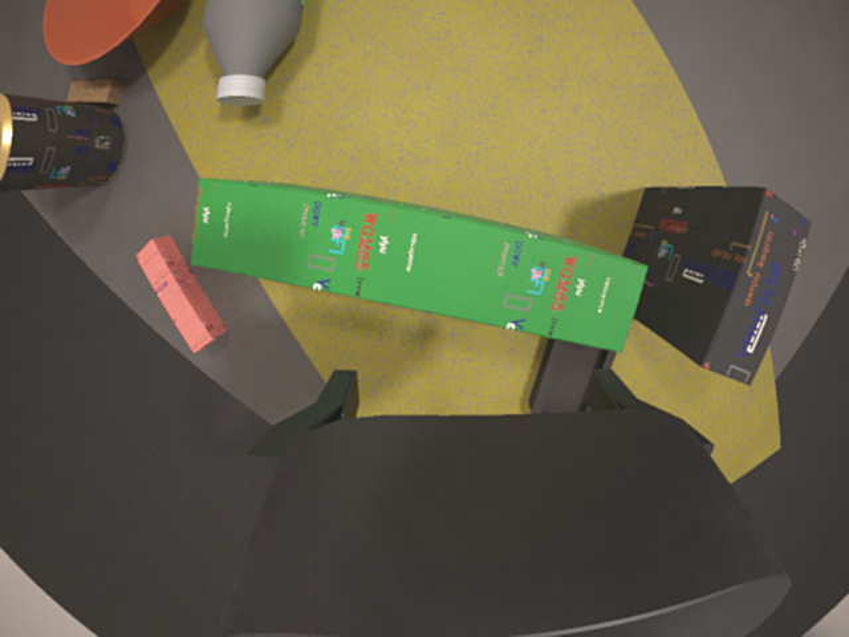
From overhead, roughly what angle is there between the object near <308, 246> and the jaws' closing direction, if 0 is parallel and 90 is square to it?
11 deg
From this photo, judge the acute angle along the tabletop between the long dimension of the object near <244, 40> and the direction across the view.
85 deg
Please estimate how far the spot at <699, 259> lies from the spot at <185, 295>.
316 mm
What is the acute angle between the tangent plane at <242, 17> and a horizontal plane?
34 deg
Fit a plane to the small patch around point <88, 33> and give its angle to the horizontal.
53 deg
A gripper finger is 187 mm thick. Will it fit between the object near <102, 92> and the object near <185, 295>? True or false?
false
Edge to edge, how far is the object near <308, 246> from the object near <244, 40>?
53 mm
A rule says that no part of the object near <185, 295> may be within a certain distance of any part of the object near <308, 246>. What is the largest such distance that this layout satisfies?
77 mm
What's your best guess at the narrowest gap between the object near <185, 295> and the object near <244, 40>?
109 mm
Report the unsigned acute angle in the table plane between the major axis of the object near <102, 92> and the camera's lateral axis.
15 deg
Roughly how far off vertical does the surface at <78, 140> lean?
0 deg
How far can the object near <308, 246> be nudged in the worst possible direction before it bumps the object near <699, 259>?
33 mm
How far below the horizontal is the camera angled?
74 deg
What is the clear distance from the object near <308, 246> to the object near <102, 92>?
179 mm
